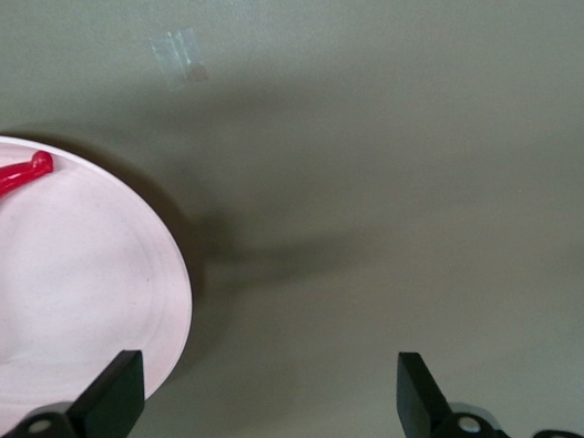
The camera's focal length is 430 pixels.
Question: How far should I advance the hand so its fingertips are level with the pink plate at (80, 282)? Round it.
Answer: 10 cm

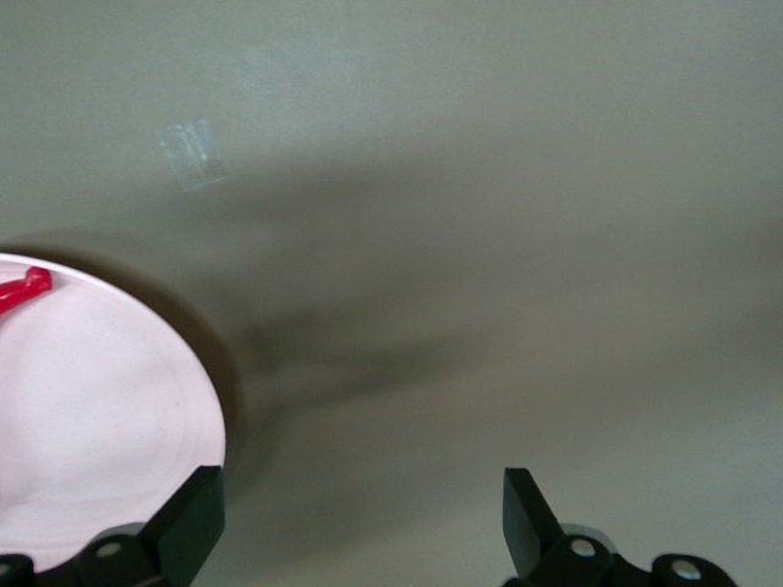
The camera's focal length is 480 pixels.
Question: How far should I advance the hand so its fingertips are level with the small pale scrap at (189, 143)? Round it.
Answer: 8 cm

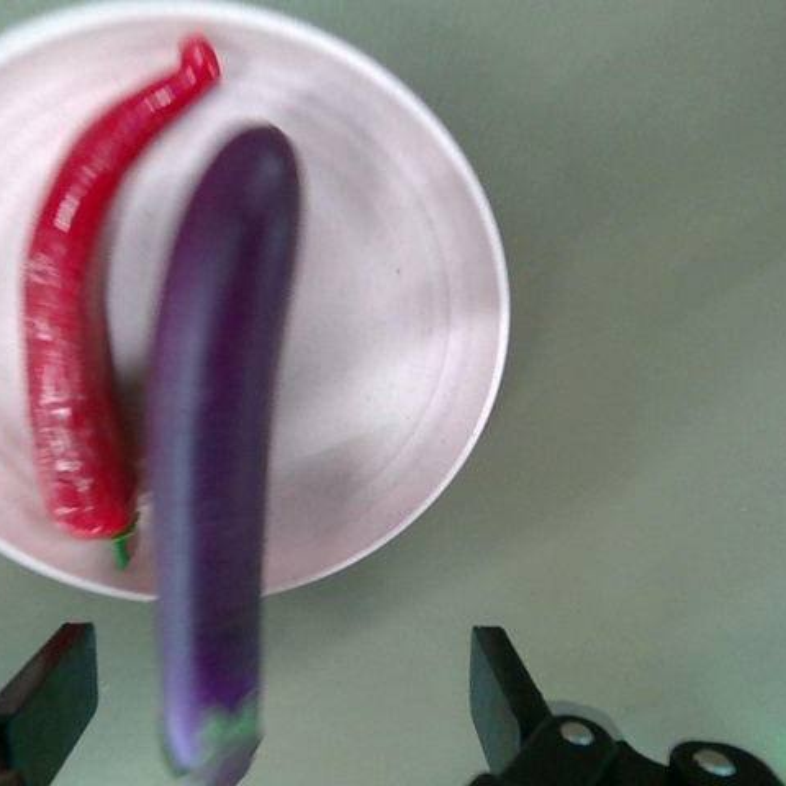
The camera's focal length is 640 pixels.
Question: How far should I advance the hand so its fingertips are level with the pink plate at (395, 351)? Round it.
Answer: 8 cm

